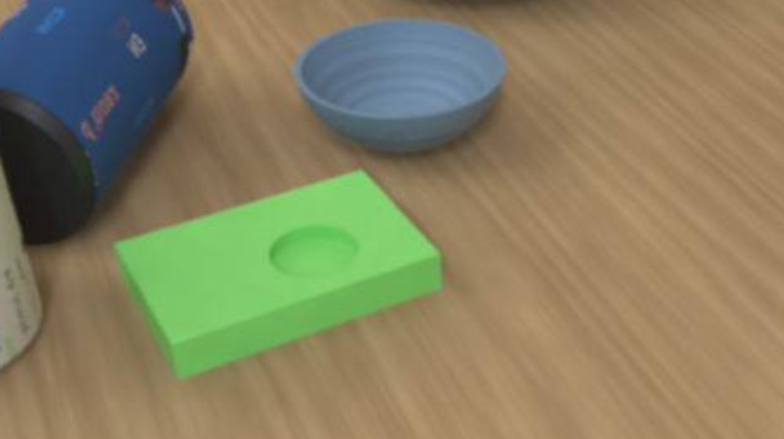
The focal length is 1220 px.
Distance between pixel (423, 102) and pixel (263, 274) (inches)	5.8
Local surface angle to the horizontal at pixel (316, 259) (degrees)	0
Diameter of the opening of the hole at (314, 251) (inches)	1.2
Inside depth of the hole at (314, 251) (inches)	0.2
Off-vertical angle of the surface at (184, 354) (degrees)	0
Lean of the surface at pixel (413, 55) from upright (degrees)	33
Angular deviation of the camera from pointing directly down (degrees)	55
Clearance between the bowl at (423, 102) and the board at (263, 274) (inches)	0.7
